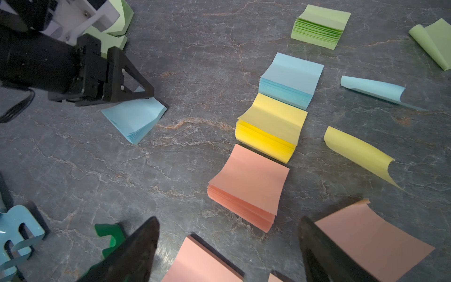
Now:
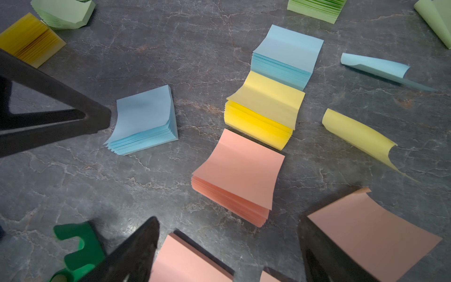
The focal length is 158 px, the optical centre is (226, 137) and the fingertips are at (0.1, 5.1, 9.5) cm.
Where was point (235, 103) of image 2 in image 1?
[245, 122]
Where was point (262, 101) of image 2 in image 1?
[268, 120]
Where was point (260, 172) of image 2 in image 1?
[267, 183]
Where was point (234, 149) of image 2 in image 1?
[244, 162]
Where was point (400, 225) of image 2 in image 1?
[399, 236]
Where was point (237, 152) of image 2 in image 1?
[247, 165]
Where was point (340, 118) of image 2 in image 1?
[340, 135]
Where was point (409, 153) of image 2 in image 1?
[408, 167]
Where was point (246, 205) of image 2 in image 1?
[255, 211]
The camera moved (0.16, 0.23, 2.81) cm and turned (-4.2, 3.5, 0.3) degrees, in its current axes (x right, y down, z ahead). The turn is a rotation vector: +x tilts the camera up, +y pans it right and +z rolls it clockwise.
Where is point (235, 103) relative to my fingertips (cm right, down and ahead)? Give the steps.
In image 1: (245, 122)
Lens distortion: small
Without the rotation = (245, 122) rotated by (4.2, -3.5, -0.3) degrees = (235, 110)
Disparity in y = 110 − 103 = 7 px, too small to triangulate
Estimated depth ≈ 17.1 cm
Right of the camera ≈ 1.0 cm
Down from the camera ≈ -3.4 cm
Offset = (right, down, depth) − fingertips = (1.0, -3.4, 17.1) − (0.1, 5.1, 9.5) = (0.9, -8.5, 7.6) cm
Between the fingers? no
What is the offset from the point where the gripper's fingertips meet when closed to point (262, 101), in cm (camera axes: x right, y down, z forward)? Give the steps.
In image 1: (268, 120)
Lens distortion: small
Without the rotation = (268, 120) rotated by (4.2, -3.5, -0.3) degrees = (258, 108)
Disparity in y = 108 − 101 = 7 px, too small to triangulate
Estimated depth ≈ 18.9 cm
Right of the camera ≈ 4.2 cm
Down from the camera ≈ -4.0 cm
Offset = (right, down, depth) − fingertips = (4.2, -4.0, 18.9) − (0.1, 5.1, 9.5) = (4.1, -9.1, 9.4) cm
Between the fingers? no
